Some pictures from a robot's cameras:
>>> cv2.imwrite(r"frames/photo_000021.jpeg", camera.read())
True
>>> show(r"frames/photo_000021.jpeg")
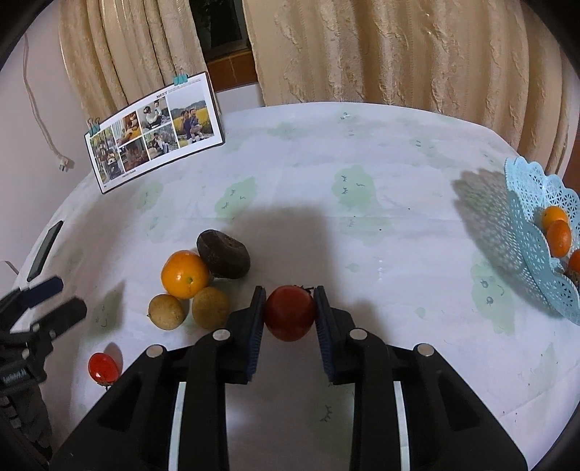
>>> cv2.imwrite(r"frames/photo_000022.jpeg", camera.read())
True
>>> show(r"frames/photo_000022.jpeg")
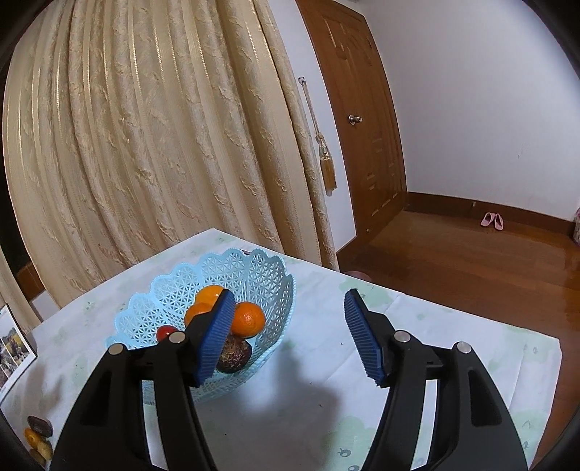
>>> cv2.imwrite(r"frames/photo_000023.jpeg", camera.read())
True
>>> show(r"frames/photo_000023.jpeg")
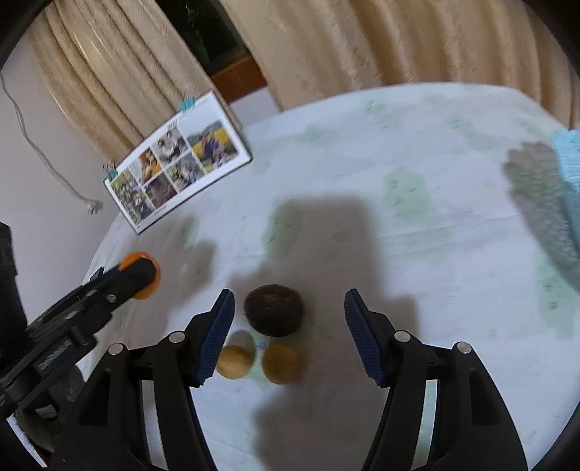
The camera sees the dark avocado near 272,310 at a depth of 133 millimetres.
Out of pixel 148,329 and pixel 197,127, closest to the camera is pixel 148,329.
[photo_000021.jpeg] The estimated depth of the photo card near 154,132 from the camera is 320 millimetres.
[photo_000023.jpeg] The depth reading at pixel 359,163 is 232 millimetres.
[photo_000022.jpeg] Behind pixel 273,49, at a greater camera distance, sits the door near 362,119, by 726 millimetres.
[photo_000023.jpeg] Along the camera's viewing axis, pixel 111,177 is 333 millimetres out.
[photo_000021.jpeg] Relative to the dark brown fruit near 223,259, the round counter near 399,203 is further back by 48 millimetres.
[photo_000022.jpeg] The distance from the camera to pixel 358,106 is 1363 millimetres.
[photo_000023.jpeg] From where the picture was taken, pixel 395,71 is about 397 millimetres away.
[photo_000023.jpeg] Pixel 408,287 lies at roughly 132 millimetres from the camera.
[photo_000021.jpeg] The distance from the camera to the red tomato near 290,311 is 102 millimetres.
